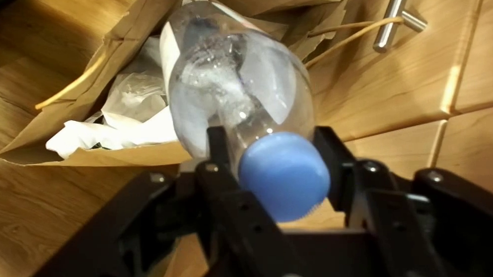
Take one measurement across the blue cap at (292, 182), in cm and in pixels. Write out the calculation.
True size ≈ 3.3 cm
Opposite edges: (254, 142), (315, 205)
Size in the image = sqrt((315 - 254)^2 + (205 - 142)^2) = 88 px
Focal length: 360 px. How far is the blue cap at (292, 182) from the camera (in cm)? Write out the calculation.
Distance from the camera = focal length * true size / size in the image = 360 * 3.3 / 88 = 13.5 cm
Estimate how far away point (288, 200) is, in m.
0.138
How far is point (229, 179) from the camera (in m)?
0.116
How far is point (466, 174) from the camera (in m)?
0.181
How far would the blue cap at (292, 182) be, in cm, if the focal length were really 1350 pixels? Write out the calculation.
Distance from the camera = focal length * true size / size in the image = 1350 * 3.3 / 88 = 50.6 cm
